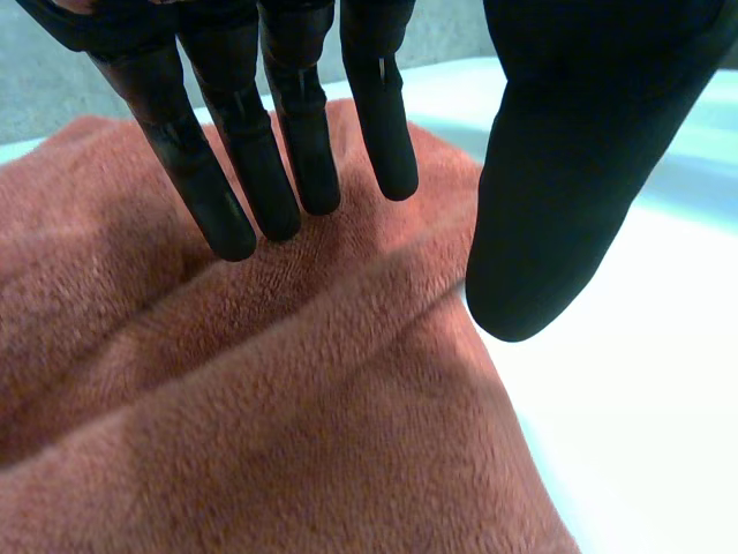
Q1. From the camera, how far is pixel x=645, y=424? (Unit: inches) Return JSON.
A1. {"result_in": 6.9}

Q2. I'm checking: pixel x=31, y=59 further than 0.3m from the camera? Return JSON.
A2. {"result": true}

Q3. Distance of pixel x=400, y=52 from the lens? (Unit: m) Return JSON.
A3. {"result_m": 0.811}

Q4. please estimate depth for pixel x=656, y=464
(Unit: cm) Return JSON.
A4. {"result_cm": 16.2}

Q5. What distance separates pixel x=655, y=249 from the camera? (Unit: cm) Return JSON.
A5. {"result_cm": 26.7}

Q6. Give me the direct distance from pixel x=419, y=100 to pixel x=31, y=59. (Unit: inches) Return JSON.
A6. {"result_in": 20.3}

